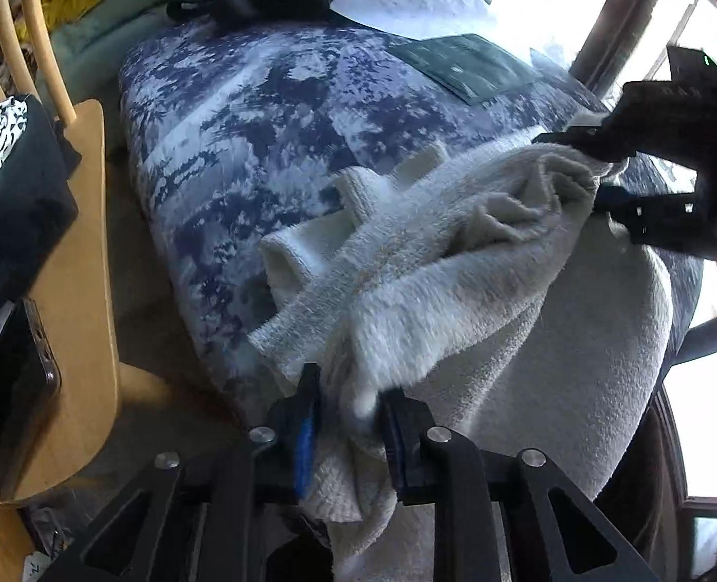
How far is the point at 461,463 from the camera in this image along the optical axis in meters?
0.065

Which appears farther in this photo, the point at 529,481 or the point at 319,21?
the point at 319,21

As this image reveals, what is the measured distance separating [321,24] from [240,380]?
42.8 centimetres

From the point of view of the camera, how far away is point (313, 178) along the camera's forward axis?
0.268m

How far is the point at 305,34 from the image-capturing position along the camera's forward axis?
1.188 feet

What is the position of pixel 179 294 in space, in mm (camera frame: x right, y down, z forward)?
(-130, 2, 246)

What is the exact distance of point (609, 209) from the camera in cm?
20.9

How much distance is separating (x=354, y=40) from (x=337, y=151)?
197mm

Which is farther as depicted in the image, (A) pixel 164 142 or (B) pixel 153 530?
(A) pixel 164 142

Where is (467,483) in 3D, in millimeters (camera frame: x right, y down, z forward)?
(20, 36, 60)

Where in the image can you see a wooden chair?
[79, 261]

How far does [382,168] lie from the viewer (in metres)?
0.274

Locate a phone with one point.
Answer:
(19, 393)

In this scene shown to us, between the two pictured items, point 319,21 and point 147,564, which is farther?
point 319,21

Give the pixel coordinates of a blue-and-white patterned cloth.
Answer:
(255, 146)

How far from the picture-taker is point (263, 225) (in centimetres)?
25.2

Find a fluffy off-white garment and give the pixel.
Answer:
[461,275]

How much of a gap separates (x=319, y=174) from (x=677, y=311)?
1.170 feet

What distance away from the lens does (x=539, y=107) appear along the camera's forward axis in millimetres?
336

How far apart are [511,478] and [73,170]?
37.7cm

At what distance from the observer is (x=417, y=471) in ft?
0.230

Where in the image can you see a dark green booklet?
(465, 69)
